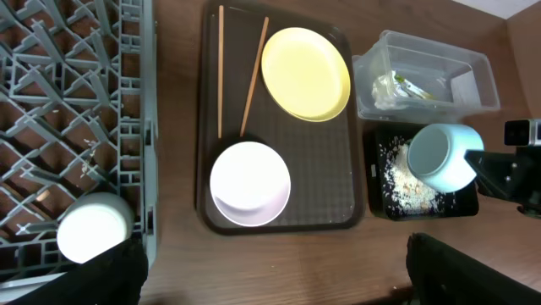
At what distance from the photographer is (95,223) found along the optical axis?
265 millimetres

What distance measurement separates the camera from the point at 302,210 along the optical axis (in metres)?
0.465

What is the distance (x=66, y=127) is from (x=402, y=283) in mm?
611

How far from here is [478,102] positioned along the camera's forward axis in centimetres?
61.7

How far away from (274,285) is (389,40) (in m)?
0.471

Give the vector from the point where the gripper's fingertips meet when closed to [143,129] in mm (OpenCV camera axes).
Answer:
(-143, -60, 209)

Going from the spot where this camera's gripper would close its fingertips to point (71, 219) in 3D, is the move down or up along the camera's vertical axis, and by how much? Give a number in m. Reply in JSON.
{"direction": "down", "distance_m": 0.030}

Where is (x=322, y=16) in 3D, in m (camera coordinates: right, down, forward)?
(0.104, -0.286, 0.573)

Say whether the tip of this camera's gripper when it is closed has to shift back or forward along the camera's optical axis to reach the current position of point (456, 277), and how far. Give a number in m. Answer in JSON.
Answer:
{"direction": "back", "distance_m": 0.025}

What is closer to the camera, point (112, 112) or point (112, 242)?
point (112, 242)

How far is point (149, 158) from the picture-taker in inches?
11.75

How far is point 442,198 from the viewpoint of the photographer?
23.69 inches

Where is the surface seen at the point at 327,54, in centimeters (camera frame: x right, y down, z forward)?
(10.8, -19.3, 53.9)

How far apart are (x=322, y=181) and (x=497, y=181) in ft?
0.843

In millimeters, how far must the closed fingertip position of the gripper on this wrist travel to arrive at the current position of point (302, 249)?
383

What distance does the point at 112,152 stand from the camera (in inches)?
14.43

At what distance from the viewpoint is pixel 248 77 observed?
47.3cm

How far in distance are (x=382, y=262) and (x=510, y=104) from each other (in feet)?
2.168

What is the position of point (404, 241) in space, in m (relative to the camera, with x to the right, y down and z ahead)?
(0.261, 0.175, 0.540)

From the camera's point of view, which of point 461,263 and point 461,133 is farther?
point 461,133

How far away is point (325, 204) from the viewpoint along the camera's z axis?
19.06 inches

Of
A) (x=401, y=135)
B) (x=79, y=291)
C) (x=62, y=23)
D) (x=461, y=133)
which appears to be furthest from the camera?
(x=401, y=135)

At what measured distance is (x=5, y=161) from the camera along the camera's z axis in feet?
1.066

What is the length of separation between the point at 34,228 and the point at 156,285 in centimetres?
15.9

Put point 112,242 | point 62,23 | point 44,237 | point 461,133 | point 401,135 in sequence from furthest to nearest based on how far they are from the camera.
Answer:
point 401,135, point 461,133, point 62,23, point 44,237, point 112,242

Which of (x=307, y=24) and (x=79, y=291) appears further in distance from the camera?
(x=307, y=24)

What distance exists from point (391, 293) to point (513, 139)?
0.332m
